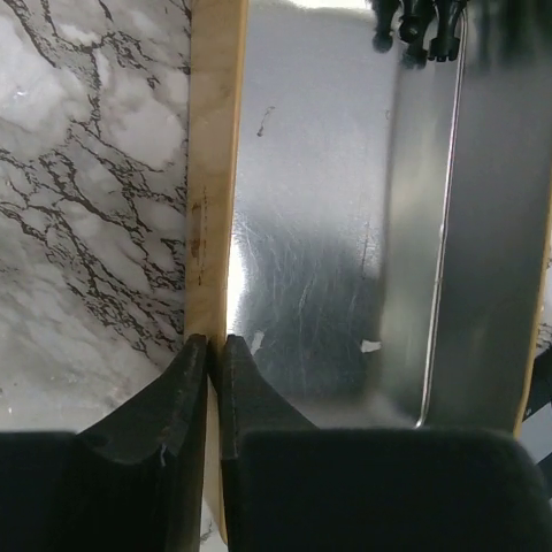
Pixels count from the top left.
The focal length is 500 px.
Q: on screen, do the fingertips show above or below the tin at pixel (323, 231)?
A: below
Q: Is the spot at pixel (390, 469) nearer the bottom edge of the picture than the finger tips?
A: yes
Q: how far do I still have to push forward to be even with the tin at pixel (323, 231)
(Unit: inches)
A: ~2.3 inches
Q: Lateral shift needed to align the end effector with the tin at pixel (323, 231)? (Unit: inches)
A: 1.6 inches to the right
